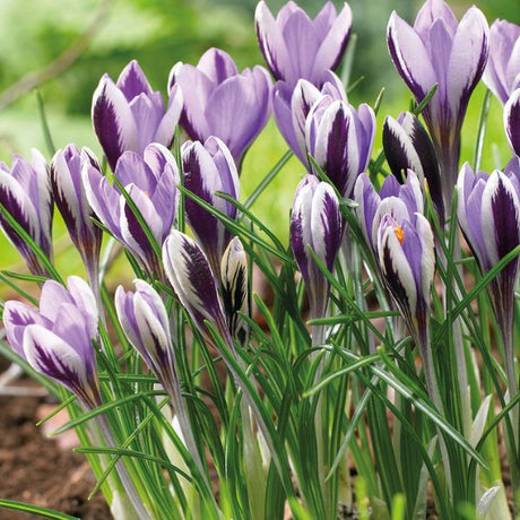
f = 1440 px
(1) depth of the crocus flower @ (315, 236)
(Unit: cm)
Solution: 43.6
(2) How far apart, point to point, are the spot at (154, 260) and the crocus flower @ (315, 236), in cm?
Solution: 5.4
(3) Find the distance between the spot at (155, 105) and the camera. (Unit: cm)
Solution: 49.0
